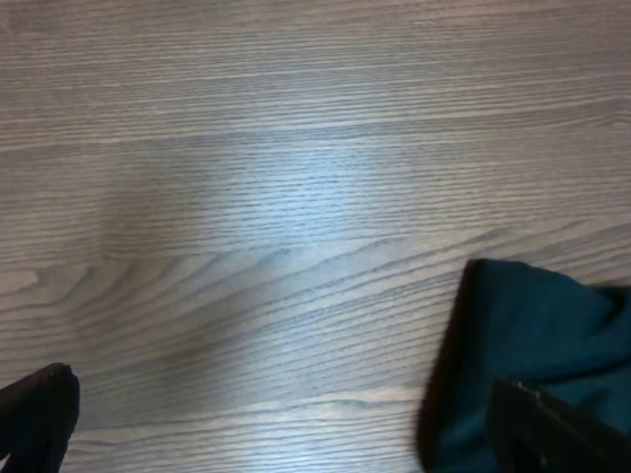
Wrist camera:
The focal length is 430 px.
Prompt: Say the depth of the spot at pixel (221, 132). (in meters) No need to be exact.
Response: 0.32 meters

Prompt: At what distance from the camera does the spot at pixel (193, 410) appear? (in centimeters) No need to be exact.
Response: 32 centimeters

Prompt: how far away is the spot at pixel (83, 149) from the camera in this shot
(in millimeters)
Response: 301 millimeters

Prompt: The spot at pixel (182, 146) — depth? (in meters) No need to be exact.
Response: 0.32 meters

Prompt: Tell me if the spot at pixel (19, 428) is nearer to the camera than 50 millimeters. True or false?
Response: False

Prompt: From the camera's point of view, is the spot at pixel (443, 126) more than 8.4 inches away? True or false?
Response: True

